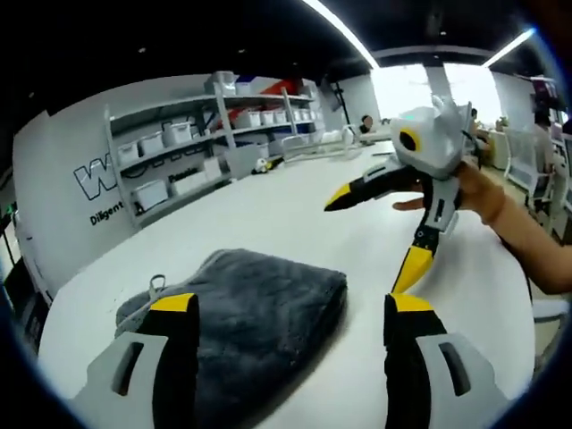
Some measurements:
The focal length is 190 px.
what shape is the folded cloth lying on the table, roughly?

It's roughly rectangular, with soft rounded edges.

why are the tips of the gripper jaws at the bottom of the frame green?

They aren't green, the jaw tips are yellow.

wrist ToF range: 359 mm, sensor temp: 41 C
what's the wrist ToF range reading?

The wrist ToF range reads 359 mm.

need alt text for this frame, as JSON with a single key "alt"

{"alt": "Wide-angle gripper view of a folded cloth on a table, with a second handheld gripper at right and storage shelves behind"}

Checking: how far is pixel 357,86 from my camera right now in cm? Answer in JSON.

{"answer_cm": 471}

